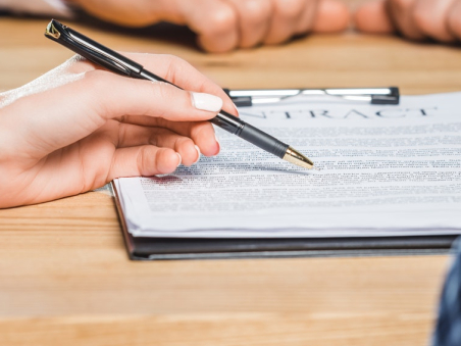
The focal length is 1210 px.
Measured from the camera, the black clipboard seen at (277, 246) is 54.2 centimeters away.
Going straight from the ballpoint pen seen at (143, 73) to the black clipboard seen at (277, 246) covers 12.7 centimeters.
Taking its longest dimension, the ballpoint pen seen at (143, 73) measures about 15.1 centimeters.
